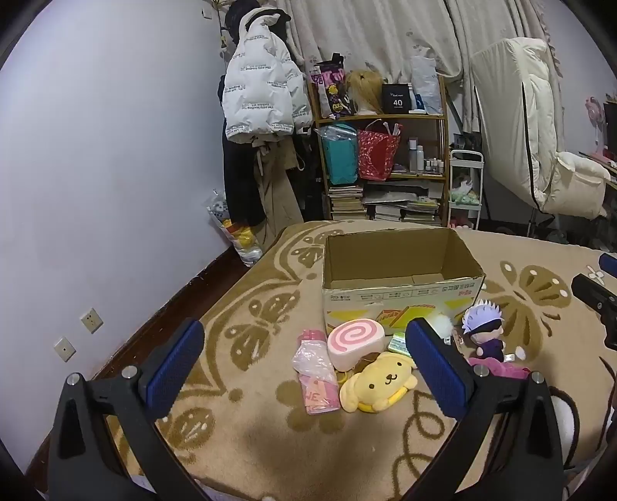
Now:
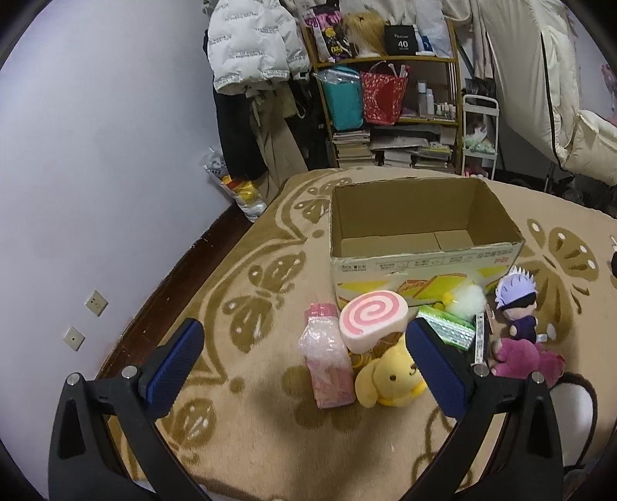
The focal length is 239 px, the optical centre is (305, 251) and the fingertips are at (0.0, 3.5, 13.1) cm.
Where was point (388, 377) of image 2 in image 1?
[367, 386]
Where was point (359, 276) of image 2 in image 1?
[344, 306]
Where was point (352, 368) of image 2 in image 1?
[337, 382]
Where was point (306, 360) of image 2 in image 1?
[298, 375]
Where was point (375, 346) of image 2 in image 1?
[357, 364]
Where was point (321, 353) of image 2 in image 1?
[312, 368]
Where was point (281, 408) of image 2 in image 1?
[274, 415]
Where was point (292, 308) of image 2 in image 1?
[287, 335]
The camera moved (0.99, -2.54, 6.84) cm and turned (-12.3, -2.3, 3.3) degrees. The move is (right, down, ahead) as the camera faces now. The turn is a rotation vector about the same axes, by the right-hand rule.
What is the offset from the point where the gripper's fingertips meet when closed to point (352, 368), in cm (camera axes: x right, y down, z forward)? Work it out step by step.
Match in image 1: (337, 382)
Lens distortion: too large to triangulate
Estimated depth ~ 24.9 cm
Right of the camera ~ 5.5 cm
Down from the camera ~ 13.6 cm
Offset = (right, down, depth) - fingertips = (5.5, 13.6, 24.9) - (0.0, 3.5, 13.1) = (5.5, 10.1, 11.8) cm
If I closed now, would that point be between the fingertips? no
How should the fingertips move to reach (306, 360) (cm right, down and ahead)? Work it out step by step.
Match in image 1: (298, 375)
Lens distortion: too large to triangulate
Estimated depth ~ 26.8 cm
Right of the camera ~ 0.2 cm
Down from the camera ~ 13.3 cm
Offset = (right, down, depth) - fingertips = (0.2, 13.3, 26.8) - (0.0, 3.5, 13.1) = (0.2, 9.8, 13.7) cm
If I closed now, would that point be between the fingertips? no
